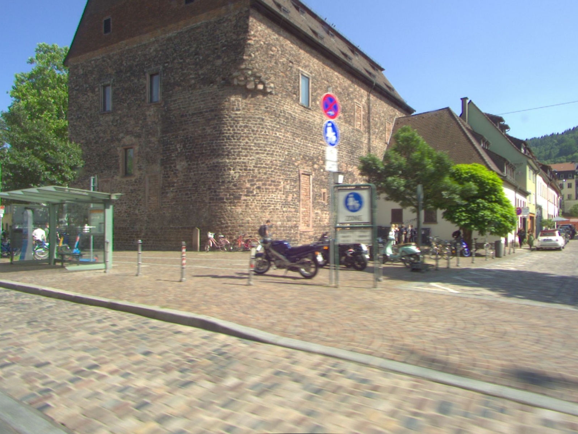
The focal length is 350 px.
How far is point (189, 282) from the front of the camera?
8.13 m

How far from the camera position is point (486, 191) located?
801 inches

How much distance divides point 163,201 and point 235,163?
603cm

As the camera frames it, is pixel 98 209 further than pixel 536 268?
No

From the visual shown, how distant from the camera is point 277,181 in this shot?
22507mm

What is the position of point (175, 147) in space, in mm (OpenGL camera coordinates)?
(-7441, 4397, -23484)

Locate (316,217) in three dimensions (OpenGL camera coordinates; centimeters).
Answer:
(204, -7, -2567)

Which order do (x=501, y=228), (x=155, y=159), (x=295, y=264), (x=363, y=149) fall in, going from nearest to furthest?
(x=295, y=264) < (x=501, y=228) < (x=155, y=159) < (x=363, y=149)

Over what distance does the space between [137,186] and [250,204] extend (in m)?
9.02

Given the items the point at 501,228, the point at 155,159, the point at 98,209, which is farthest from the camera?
the point at 155,159

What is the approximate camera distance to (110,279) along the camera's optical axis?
8.59m

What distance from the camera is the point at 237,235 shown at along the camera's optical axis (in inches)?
842

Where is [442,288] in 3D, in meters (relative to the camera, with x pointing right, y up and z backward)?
(3.49, -1.57, -7.95)

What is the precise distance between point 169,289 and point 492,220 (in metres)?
19.3

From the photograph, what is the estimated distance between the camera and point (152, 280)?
8505mm

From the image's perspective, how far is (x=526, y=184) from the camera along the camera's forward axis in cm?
3613

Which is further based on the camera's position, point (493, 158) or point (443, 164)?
point (493, 158)

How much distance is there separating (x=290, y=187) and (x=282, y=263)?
570 inches

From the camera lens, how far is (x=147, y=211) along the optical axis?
2448 cm

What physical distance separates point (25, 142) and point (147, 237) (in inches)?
368

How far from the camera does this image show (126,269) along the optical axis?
434 inches

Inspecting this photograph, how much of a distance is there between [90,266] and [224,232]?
35.3 ft

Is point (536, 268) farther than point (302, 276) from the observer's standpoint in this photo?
Yes
